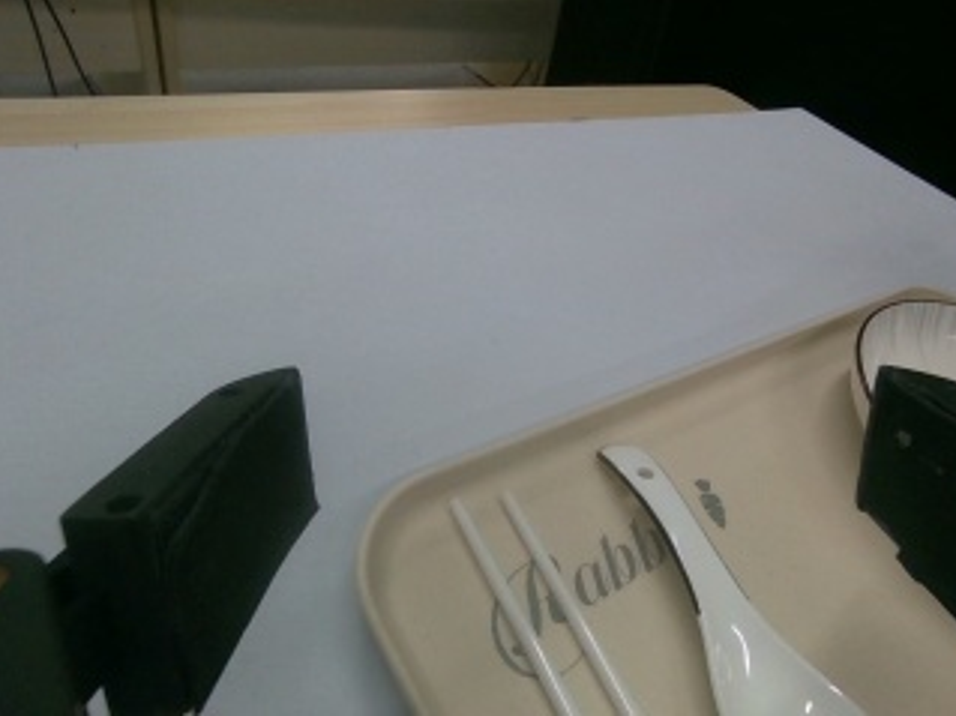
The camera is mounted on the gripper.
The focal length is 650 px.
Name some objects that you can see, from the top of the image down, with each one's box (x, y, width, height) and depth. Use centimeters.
- white spoon: [599, 446, 264, 270], 17.7 cm
- white chopstick: [503, 491, 138, 225], 18.4 cm
- white chopstick: [450, 497, 128, 219], 17.7 cm

